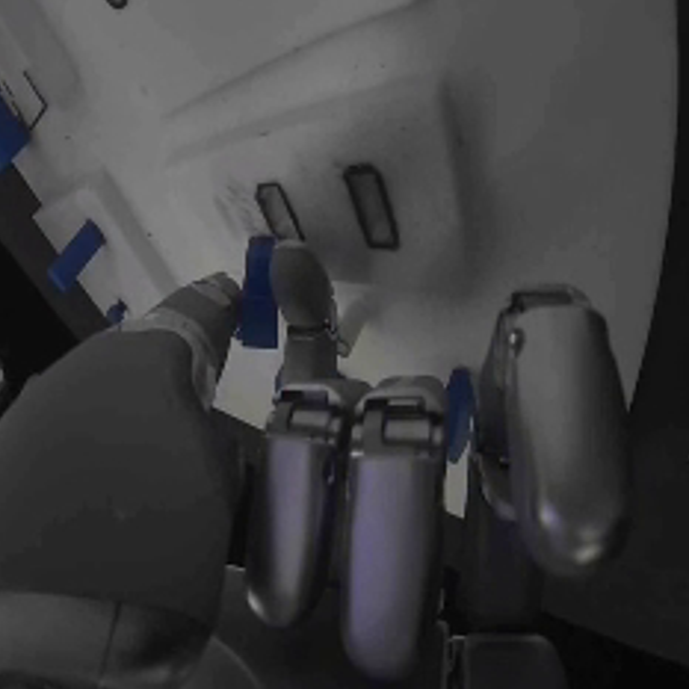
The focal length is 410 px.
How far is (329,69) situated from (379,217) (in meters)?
0.04

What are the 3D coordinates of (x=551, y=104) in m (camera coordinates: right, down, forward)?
(0.048, -0.041, 0.079)

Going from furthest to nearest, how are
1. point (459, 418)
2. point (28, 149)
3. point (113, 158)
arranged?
1. point (28, 149)
2. point (113, 158)
3. point (459, 418)

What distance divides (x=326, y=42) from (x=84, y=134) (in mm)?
155

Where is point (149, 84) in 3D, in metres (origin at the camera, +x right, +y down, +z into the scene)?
(-0.064, -0.074, 0.117)

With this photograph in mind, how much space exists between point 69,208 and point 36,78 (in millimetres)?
101

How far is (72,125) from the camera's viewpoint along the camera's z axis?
0.17 m

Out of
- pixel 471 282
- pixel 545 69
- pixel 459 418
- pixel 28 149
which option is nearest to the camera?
pixel 545 69

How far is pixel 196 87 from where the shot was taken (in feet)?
0.36

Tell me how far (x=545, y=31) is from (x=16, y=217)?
504 millimetres

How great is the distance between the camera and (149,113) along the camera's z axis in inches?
5.50

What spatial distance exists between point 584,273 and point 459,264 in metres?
0.04

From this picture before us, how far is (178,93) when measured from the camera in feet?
0.38

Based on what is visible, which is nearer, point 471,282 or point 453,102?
point 453,102

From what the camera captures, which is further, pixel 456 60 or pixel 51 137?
pixel 51 137

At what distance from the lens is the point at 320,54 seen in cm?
9.6

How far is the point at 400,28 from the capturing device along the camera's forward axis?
0.274ft

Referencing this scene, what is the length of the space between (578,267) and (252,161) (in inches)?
3.90

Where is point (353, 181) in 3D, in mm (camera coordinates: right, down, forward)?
(3, -36, 110)

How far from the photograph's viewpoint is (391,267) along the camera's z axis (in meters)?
0.13

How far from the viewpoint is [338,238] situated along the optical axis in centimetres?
12.8

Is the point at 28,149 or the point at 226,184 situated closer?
the point at 226,184

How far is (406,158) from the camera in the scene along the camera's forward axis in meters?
0.10
